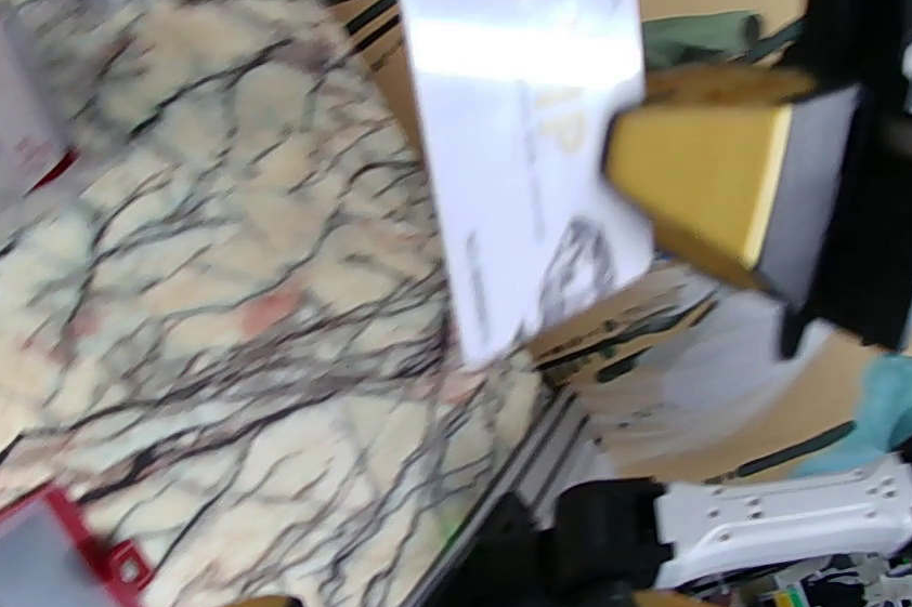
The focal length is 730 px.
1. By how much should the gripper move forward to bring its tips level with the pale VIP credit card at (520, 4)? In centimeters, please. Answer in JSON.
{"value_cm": 7.0}
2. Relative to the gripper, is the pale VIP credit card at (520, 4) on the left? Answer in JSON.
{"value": false}
